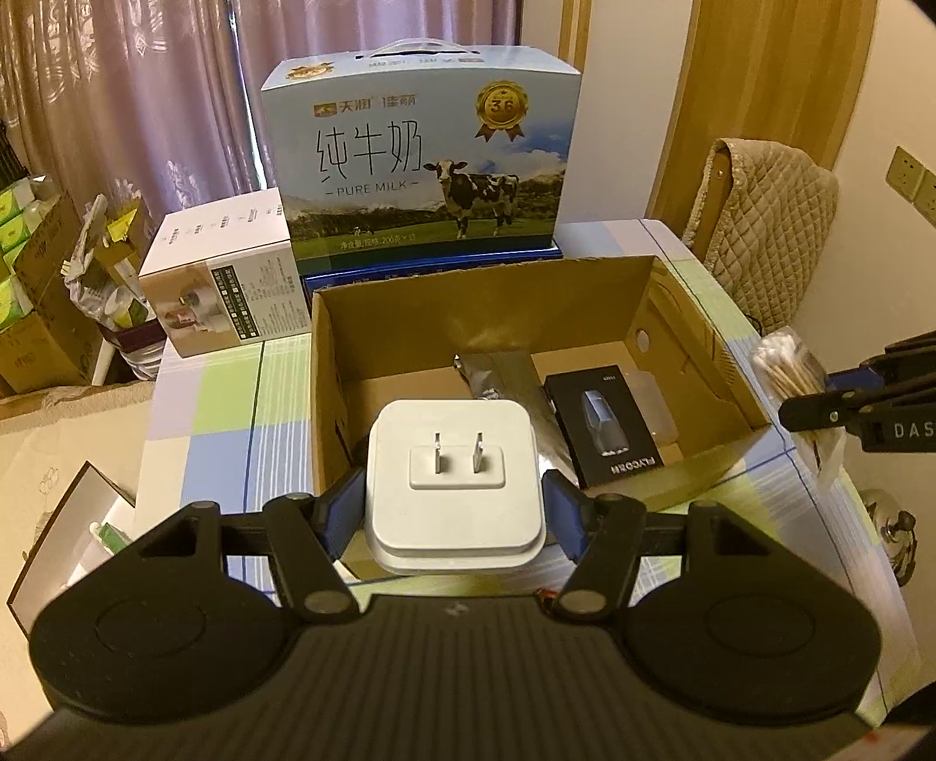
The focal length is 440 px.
Operator: Would a negative result for the width of the cardboard box at (219, 278) minus the width of the white plug adapter indicate a calculation mistake?
Robot: Yes
Operator: If the white plug adapter and the cardboard box at (219, 278) were moved into a crowded drawer, which would need the larger clear patch, the cardboard box at (219, 278) or the white plug adapter?
Robot: The cardboard box
